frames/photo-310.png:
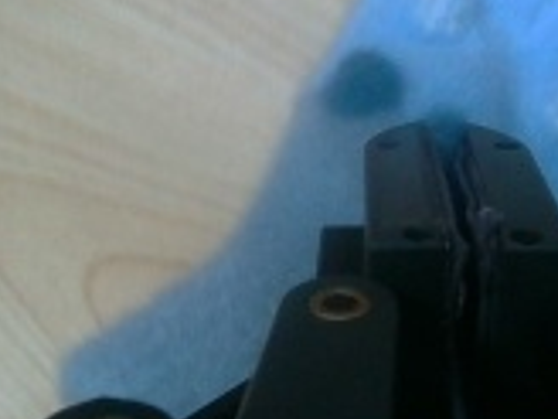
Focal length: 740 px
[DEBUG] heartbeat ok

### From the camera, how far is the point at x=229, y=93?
134 mm.

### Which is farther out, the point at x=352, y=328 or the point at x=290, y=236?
The point at x=290, y=236.

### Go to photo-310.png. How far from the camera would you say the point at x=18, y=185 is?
134 mm.

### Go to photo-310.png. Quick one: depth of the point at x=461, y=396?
78 mm.

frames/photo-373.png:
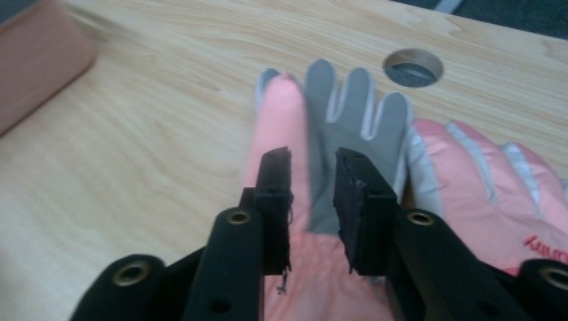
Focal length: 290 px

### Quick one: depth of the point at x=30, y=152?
260 mm.

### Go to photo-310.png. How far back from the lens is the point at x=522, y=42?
110 mm.

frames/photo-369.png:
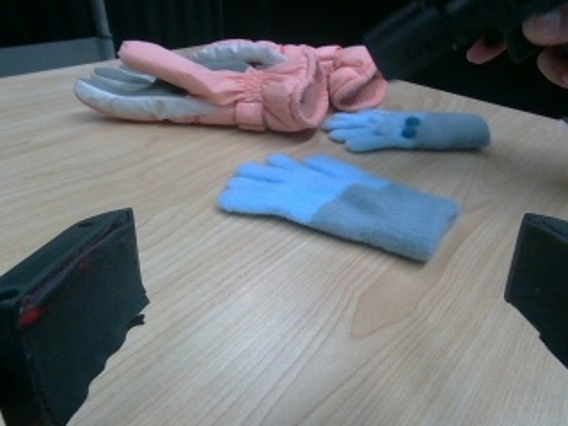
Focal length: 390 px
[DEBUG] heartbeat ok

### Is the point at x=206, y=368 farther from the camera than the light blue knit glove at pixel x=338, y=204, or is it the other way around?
The light blue knit glove at pixel x=338, y=204.

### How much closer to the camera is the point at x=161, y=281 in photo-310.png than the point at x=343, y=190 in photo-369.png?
106 mm.

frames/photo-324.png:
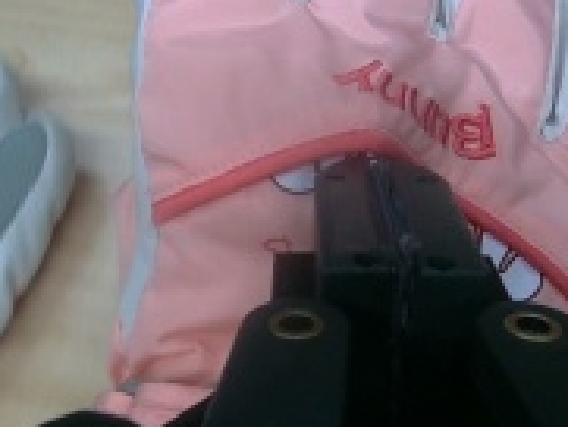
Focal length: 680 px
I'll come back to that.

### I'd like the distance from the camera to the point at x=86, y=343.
201 mm.

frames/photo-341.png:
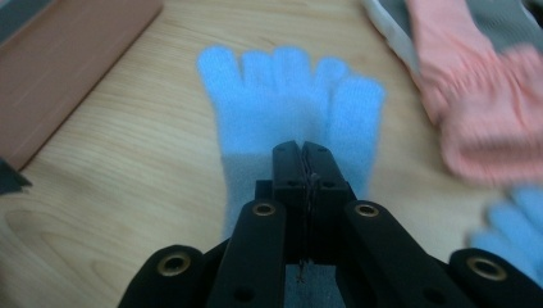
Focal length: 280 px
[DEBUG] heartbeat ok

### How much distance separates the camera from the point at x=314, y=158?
96 mm.

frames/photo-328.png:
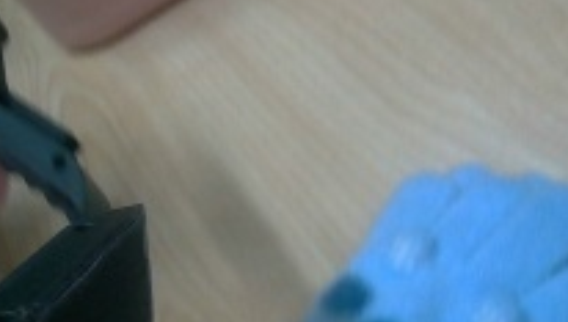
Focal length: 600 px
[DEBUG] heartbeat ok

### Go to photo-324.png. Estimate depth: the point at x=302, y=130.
127 mm.

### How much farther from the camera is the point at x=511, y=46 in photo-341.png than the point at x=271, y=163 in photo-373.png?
78 mm.

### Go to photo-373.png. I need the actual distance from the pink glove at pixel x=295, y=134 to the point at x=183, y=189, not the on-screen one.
104 mm.

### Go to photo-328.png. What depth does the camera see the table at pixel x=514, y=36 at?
228 mm.

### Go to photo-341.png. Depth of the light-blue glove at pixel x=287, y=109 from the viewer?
182 mm.

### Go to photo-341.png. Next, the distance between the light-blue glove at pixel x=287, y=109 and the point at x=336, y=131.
34 mm.

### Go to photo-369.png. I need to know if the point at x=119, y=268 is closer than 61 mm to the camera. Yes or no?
No.

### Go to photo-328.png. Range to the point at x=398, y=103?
226 mm.

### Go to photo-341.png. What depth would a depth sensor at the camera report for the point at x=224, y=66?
210 mm.

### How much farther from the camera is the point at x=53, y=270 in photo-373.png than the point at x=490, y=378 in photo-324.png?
131 mm.

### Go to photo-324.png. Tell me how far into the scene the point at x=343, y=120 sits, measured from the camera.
128 mm.

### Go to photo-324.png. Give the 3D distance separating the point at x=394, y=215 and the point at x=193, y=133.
50 mm.

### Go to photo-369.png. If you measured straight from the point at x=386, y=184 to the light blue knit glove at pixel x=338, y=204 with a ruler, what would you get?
45 mm.

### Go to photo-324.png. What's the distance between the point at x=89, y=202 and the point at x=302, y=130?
116 mm.

